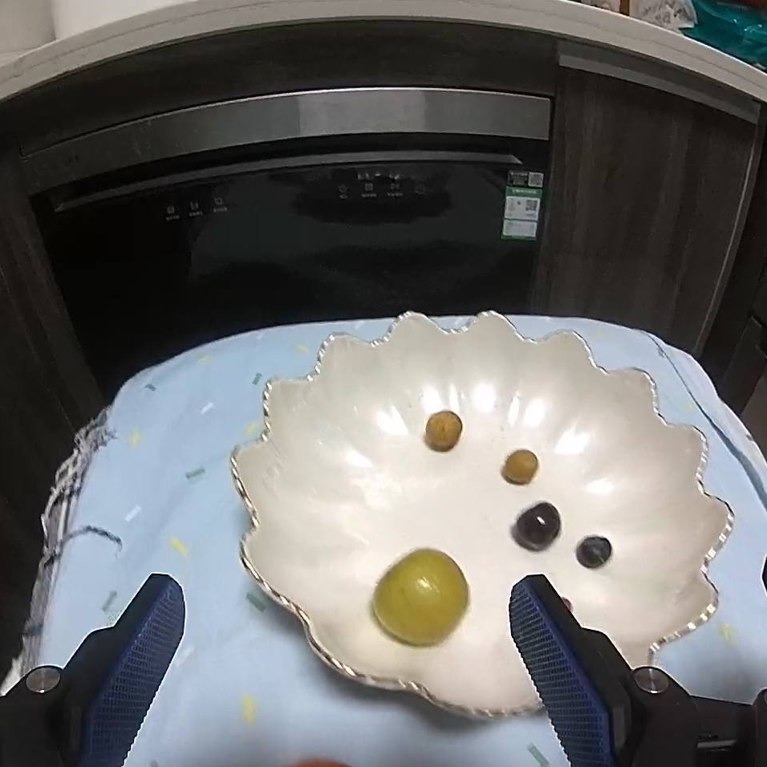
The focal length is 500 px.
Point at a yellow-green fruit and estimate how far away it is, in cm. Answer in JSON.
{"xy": [421, 596], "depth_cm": 22.1}
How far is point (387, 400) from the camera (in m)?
0.343
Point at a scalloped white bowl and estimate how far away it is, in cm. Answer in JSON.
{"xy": [658, 450], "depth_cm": 27.8}
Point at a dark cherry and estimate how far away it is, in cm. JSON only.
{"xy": [537, 526], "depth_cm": 27.0}
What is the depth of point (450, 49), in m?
0.351
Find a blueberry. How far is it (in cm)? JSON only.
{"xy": [594, 550], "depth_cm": 26.3}
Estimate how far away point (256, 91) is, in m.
0.377
